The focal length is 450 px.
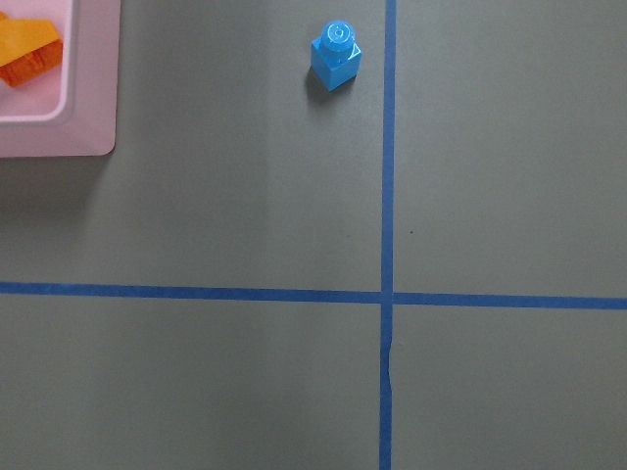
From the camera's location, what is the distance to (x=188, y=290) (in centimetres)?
38.0

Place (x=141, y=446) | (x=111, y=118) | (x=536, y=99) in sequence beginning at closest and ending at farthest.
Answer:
(x=141, y=446), (x=111, y=118), (x=536, y=99)

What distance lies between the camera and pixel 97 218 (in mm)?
387

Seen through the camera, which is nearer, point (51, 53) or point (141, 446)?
point (141, 446)

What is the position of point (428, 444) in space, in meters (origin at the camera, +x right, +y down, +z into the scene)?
(0.092, 0.170, 0.365)

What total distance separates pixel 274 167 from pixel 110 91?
0.501 ft

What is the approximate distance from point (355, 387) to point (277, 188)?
7.05 inches

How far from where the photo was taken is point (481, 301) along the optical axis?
38.3 cm

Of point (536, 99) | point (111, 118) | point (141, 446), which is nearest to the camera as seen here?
point (141, 446)

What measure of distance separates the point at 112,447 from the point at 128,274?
13.8 cm

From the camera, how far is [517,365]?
375 mm

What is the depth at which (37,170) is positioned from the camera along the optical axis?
392 millimetres

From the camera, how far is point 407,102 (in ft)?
1.34

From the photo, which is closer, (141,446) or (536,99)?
(141,446)

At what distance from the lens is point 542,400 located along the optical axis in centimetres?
37.1

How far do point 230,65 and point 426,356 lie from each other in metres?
0.31

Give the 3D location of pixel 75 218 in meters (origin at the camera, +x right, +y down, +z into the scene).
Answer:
(-0.204, -0.013, 0.387)

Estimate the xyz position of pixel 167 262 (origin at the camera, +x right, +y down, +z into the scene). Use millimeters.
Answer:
(-125, 25, 383)

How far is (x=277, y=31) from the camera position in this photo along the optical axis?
416mm

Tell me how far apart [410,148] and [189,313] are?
0.24m

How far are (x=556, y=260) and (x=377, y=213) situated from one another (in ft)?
0.52

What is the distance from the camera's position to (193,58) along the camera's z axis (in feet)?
1.35
